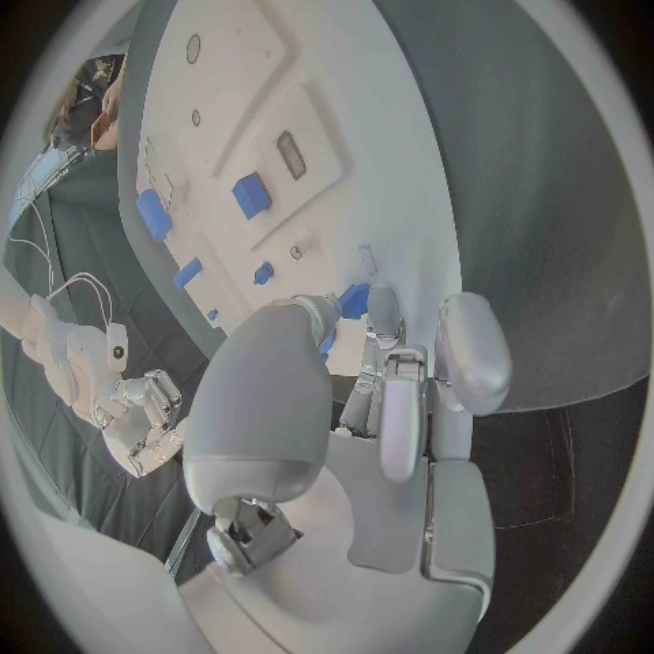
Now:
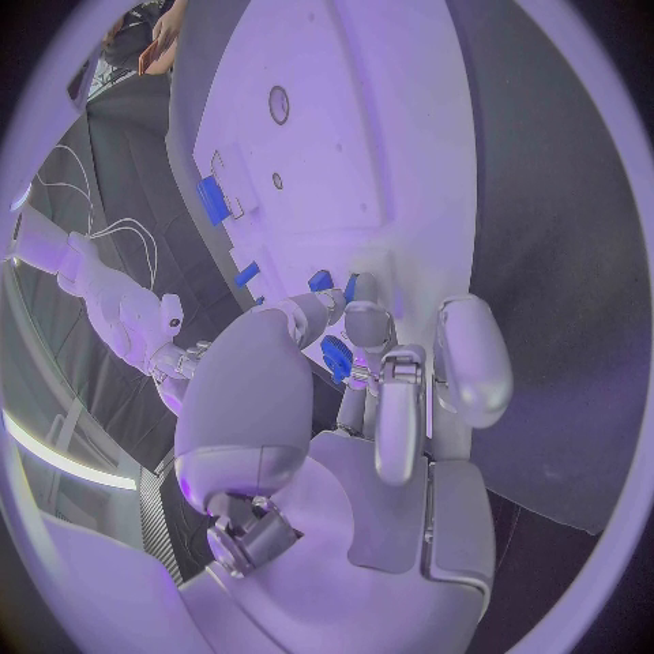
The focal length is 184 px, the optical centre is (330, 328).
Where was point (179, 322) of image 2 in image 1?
[123, 351]
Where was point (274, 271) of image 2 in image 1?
[215, 256]
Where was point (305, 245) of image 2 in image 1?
[231, 172]
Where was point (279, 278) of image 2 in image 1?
[221, 261]
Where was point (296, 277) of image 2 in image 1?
[233, 235]
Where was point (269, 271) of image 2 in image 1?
[209, 259]
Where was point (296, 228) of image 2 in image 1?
[218, 154]
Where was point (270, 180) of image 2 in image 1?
[192, 130]
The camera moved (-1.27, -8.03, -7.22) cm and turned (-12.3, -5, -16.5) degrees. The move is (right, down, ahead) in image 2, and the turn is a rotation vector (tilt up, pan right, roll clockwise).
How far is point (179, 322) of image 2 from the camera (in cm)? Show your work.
Same point in image 1: (123, 351)
Lens distortion: too large to triangulate
Depth ≈ 25.1 cm
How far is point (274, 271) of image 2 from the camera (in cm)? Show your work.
Same point in image 1: (215, 256)
Lens distortion: too large to triangulate
Depth ≈ 25.3 cm
